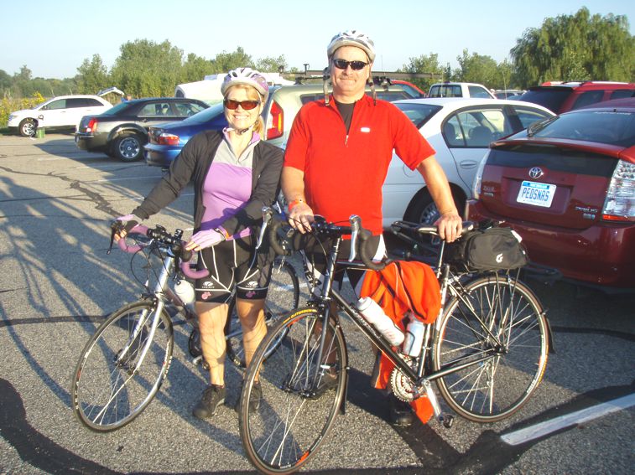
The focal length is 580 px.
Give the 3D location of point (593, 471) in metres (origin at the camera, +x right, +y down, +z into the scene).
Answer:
(1.30, 1.10, 2.75)

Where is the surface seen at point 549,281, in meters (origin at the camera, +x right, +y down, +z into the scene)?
(1.31, 0.25, 3.30)

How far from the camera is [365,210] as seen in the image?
9.90 feet

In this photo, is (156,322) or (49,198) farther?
(49,198)

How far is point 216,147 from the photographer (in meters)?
3.21

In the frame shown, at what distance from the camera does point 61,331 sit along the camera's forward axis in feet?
14.6

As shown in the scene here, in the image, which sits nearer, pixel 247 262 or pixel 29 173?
pixel 247 262

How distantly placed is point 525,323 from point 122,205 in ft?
24.8

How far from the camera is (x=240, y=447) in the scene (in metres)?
3.02

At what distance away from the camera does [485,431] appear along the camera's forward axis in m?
3.15

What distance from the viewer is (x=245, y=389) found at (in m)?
2.55

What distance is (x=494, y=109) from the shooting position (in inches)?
270

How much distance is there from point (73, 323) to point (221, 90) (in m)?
2.45

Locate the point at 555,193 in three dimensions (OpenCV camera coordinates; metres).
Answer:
(1.78, -0.33, 4.36)

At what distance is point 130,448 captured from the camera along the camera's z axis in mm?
2996

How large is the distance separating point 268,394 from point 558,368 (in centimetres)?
192

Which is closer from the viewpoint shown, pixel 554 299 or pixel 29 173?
pixel 554 299

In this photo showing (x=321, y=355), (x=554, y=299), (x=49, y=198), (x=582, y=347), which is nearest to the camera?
(x=321, y=355)

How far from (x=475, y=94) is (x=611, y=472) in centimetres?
1911

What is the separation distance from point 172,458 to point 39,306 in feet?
8.85

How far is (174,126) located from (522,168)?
781cm

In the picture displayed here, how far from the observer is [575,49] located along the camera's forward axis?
3897 centimetres

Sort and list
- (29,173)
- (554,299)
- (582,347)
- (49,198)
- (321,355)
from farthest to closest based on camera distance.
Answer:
(29,173)
(49,198)
(554,299)
(582,347)
(321,355)
